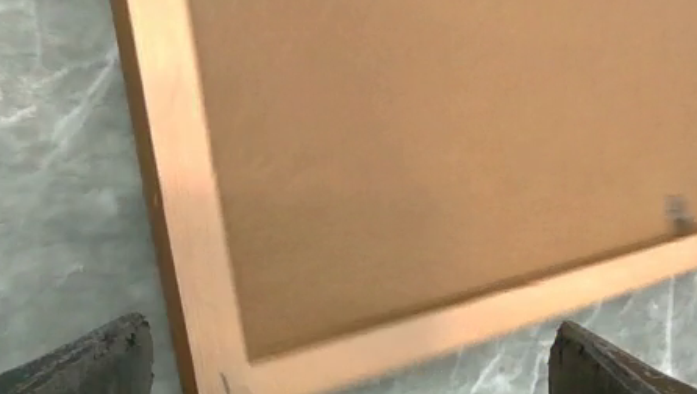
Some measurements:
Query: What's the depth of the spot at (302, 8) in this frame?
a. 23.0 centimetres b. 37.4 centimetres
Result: a. 23.0 centimetres
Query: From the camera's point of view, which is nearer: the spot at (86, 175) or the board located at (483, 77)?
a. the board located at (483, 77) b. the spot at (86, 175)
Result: b. the spot at (86, 175)
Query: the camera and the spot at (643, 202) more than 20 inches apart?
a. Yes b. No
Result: b. No
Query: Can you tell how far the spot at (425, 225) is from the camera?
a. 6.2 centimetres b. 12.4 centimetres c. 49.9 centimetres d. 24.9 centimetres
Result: d. 24.9 centimetres
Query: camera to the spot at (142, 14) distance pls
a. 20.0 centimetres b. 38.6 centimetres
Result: a. 20.0 centimetres
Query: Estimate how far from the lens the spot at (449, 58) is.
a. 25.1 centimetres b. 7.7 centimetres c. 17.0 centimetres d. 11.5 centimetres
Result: a. 25.1 centimetres
